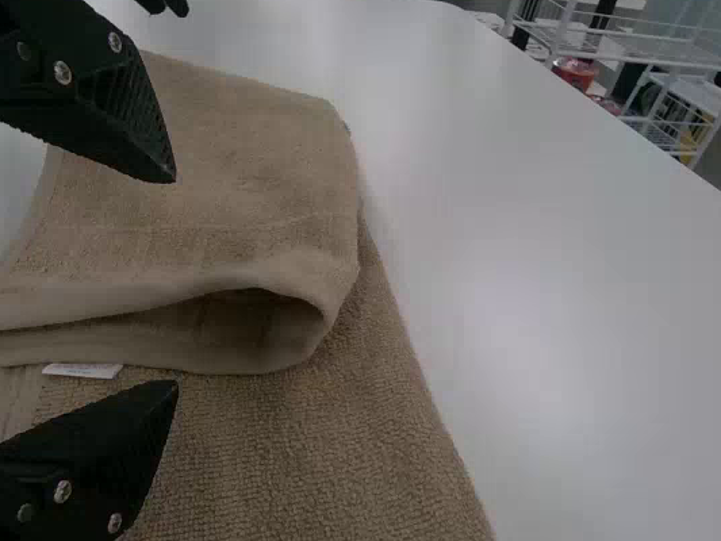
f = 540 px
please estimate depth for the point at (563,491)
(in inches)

8.2

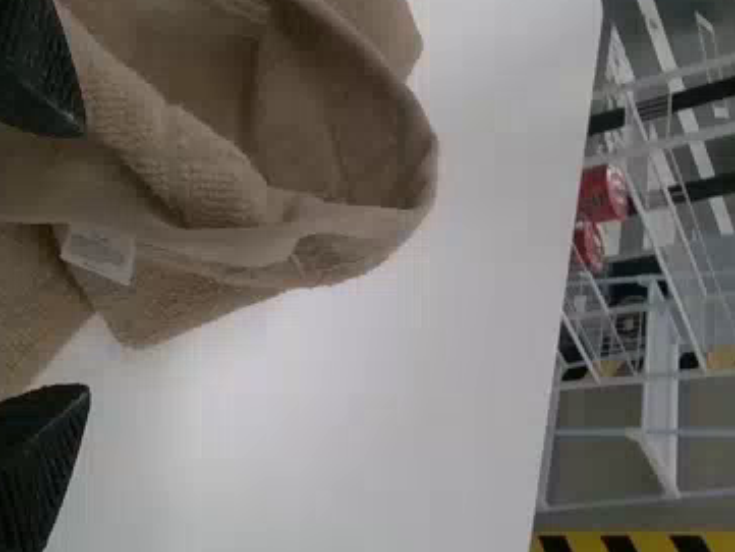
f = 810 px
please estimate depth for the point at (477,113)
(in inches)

24.0

